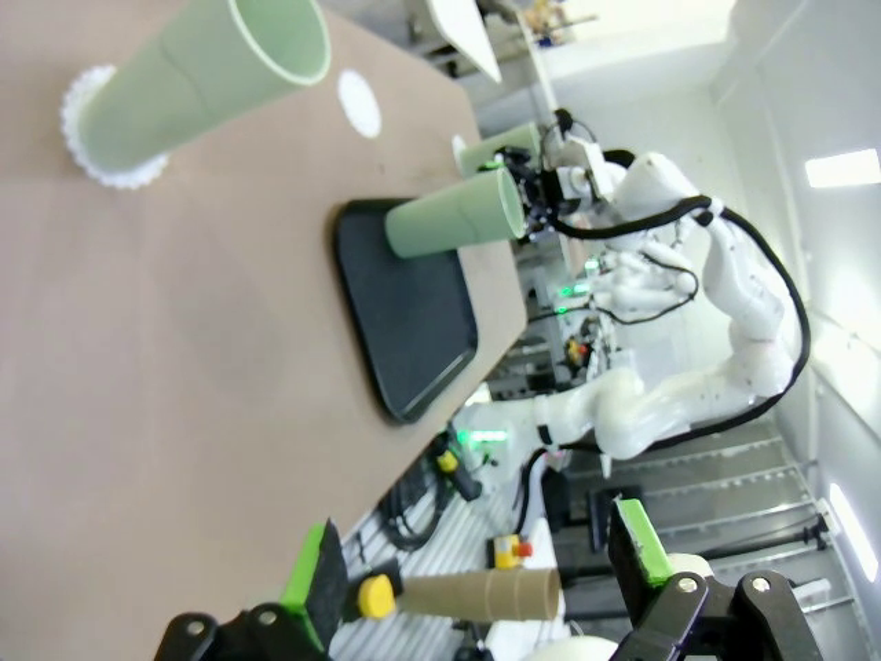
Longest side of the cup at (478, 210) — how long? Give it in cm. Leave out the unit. 17.5
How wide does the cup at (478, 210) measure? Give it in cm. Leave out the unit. 7.1
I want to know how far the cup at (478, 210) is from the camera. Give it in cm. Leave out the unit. 55.3
